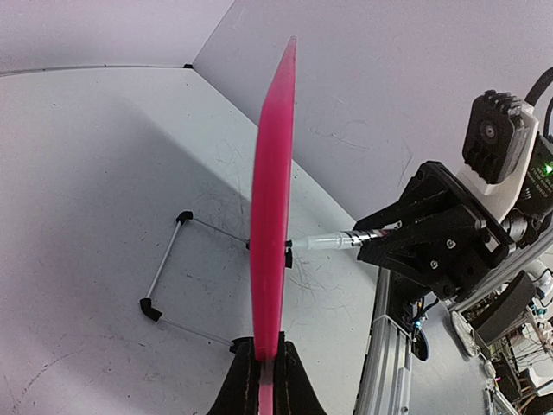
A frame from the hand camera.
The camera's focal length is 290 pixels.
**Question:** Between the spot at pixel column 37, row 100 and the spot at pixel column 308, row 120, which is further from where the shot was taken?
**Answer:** The spot at pixel column 308, row 120.

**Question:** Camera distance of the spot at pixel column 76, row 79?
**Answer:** 41.8 cm.

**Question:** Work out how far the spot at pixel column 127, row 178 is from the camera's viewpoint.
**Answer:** 36.1 cm.

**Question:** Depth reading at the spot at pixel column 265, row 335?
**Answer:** 7.3 cm.

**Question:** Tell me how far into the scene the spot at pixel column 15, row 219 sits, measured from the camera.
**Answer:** 22.1 cm.

